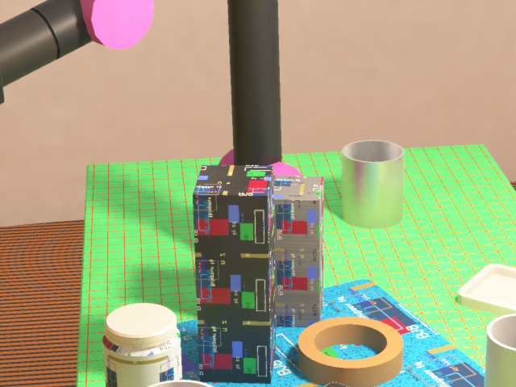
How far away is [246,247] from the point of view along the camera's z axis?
1.369m

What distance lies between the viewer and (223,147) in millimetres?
3846

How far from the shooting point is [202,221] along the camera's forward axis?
136.2 centimetres

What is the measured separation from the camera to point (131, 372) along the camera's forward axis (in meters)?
1.320

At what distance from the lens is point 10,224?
3.822m

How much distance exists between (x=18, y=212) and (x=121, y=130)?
361 mm

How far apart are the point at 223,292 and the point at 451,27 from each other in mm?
2562

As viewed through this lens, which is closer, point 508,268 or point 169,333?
point 169,333

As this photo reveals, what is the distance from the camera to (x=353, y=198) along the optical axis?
1771 mm

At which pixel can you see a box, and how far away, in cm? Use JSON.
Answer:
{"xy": [235, 272], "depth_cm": 138.1}

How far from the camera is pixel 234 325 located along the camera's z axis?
1.404 meters

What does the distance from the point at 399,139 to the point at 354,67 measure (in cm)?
25.9

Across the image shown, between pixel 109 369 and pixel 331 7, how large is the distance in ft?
8.281

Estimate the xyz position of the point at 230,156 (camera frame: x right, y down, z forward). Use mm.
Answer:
(-32, -44, 1673)

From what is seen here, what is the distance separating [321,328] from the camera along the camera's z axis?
148.4 centimetres

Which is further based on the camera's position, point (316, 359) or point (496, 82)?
point (496, 82)

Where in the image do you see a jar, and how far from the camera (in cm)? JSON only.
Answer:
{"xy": [141, 346], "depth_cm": 131.1}

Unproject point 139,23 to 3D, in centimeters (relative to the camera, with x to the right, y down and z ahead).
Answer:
(-12.0, -17.3, 142.8)

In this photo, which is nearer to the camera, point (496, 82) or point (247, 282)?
point (247, 282)
